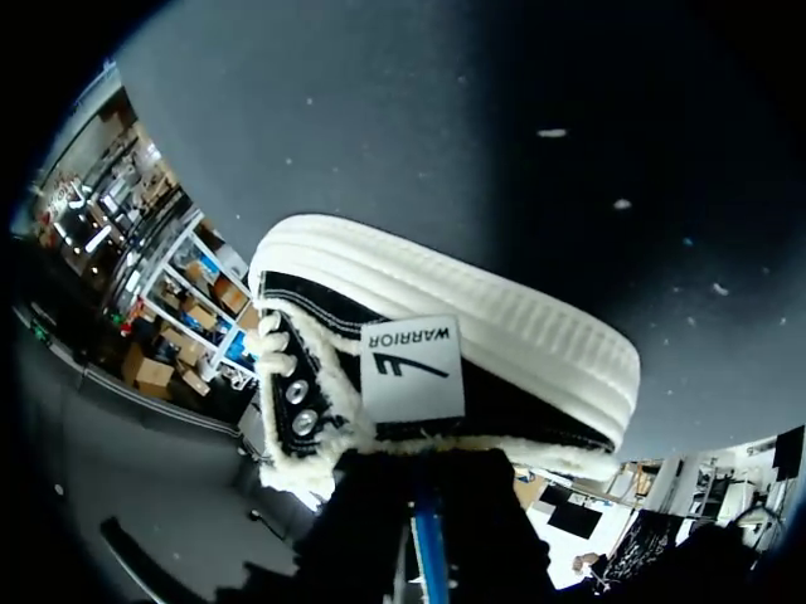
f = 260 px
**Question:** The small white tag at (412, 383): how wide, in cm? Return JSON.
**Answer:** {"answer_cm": 3.6}

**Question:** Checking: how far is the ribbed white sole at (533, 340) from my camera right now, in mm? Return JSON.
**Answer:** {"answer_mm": 85}

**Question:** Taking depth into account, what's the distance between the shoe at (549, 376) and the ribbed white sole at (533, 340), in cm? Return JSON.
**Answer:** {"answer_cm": 1.4}

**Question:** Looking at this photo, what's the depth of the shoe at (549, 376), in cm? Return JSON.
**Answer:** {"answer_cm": 8.0}

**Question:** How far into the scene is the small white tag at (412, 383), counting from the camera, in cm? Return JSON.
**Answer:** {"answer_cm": 8.9}

